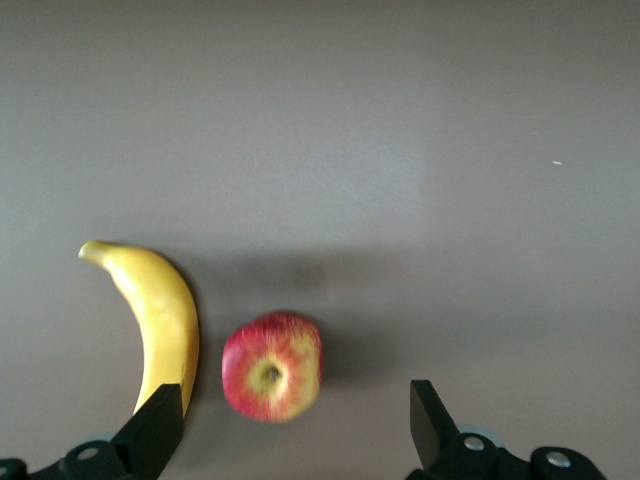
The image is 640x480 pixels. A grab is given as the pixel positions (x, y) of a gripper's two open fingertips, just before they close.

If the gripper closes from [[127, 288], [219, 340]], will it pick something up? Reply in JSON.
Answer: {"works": false, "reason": "finger_hits_object"}

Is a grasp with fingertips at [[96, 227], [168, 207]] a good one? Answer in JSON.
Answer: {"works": false, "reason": "misses"}

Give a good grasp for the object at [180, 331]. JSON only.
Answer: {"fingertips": [[135, 322], [203, 286]]}

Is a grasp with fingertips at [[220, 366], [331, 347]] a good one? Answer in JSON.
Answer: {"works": true}

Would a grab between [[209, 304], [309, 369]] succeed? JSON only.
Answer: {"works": false, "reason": "finger_hits_object"}

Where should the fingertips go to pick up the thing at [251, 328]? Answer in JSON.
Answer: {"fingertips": [[215, 342], [334, 375]]}

